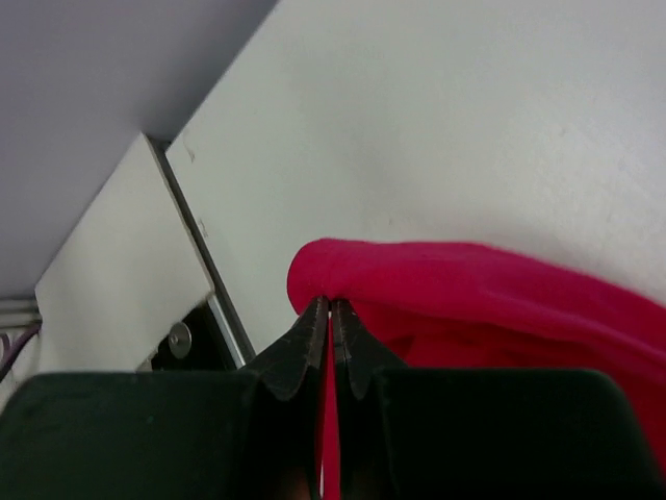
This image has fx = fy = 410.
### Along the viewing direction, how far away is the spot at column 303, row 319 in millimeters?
116

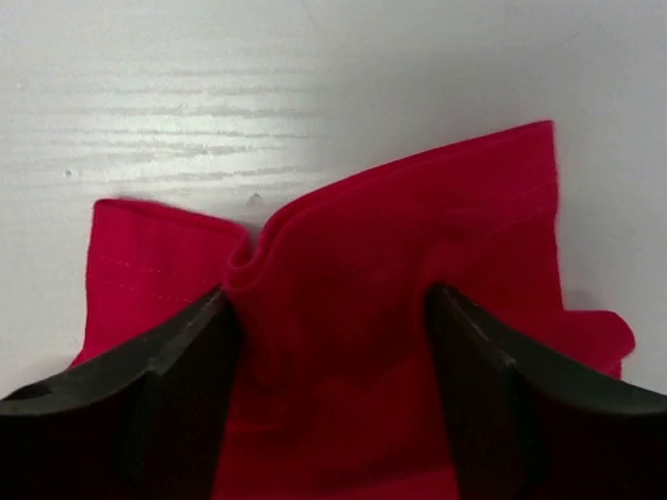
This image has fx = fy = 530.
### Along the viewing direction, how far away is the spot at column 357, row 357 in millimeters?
140

